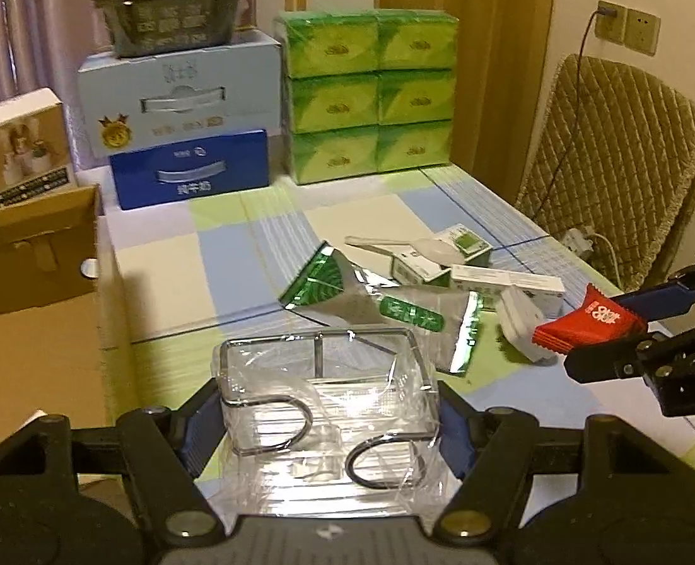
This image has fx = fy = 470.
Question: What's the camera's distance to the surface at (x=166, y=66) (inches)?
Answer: 20.5 inches

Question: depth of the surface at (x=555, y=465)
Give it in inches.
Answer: 3.4 inches

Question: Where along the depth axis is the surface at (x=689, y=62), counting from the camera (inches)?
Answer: 26.6 inches

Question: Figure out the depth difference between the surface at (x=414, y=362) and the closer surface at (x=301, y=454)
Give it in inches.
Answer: 1.1 inches

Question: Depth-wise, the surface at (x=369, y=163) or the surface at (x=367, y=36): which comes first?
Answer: the surface at (x=367, y=36)

